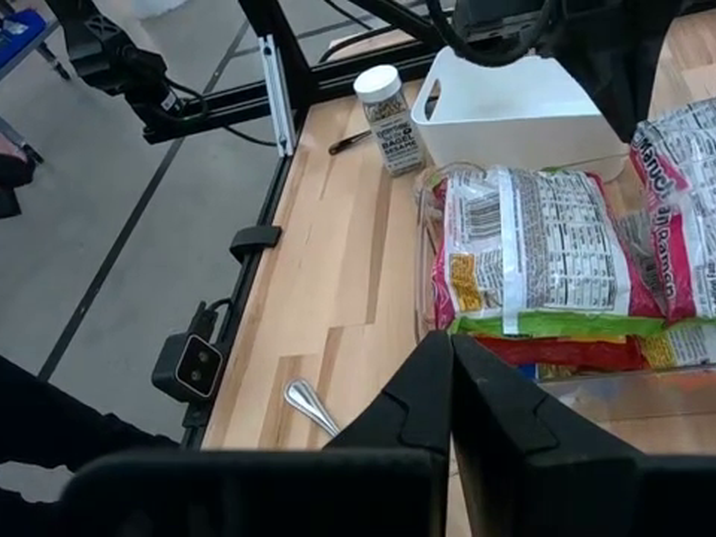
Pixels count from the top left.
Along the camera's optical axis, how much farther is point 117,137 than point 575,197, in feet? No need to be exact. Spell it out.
nine feet
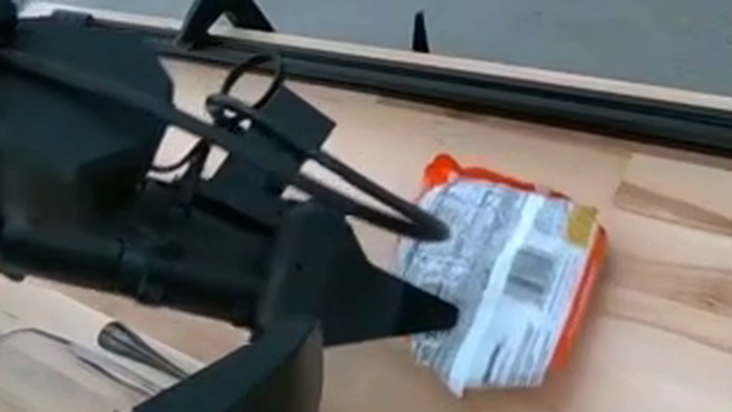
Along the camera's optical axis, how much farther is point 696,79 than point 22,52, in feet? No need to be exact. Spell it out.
four feet
